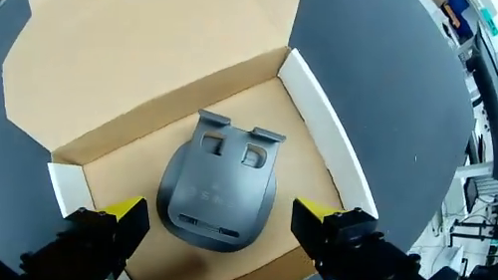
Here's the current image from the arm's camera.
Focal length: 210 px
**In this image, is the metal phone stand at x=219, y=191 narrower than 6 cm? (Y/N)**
N.

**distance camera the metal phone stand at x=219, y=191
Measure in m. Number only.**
0.128

